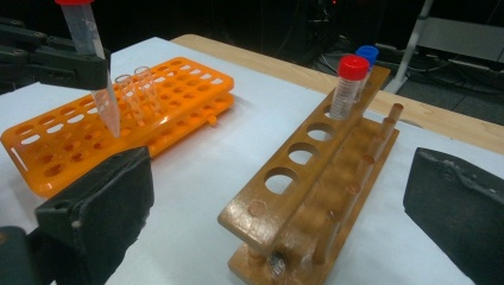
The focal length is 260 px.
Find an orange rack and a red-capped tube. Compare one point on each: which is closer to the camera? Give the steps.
Orange rack: at (89, 130), depth ≈ 27.4 cm
Red-capped tube: at (347, 86), depth ≈ 19.4 cm
Comparison: 19.4 < 27.4
Closer: red-capped tube
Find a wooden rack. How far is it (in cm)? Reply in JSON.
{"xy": [309, 190], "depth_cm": 16.7}
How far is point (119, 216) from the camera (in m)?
0.069
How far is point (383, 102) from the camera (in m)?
0.409
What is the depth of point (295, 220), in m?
0.225
